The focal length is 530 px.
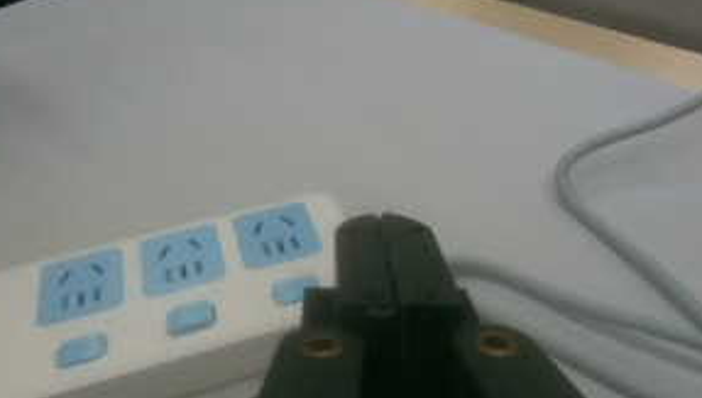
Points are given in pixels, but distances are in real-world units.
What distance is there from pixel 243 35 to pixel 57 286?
28.3 cm

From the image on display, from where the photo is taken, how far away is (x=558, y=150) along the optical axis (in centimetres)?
31.9

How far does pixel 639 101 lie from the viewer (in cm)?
35.5

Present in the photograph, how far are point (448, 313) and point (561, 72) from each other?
0.35 meters

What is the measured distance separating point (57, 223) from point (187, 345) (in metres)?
0.14

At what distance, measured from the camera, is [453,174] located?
306 millimetres

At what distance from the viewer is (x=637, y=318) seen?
0.22m

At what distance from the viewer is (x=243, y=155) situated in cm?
32.3

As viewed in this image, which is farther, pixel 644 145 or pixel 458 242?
pixel 644 145

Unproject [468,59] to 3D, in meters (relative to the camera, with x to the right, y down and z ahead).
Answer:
(0.086, -0.102, 0.399)

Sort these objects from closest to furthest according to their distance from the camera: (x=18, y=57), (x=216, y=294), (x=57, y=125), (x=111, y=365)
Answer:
(x=111, y=365) < (x=216, y=294) < (x=57, y=125) < (x=18, y=57)

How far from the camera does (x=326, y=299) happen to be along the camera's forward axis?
0.09m

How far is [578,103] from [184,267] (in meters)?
0.27

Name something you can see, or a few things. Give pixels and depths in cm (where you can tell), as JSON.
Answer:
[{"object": "power strip", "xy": [169, 296], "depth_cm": 20.8}, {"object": "cable", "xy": [656, 323]}]

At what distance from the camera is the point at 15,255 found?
268mm

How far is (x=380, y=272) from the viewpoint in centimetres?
9.2

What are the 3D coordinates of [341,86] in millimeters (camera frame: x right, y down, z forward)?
(-7, -78, 376)

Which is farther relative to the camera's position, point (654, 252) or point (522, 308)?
point (654, 252)
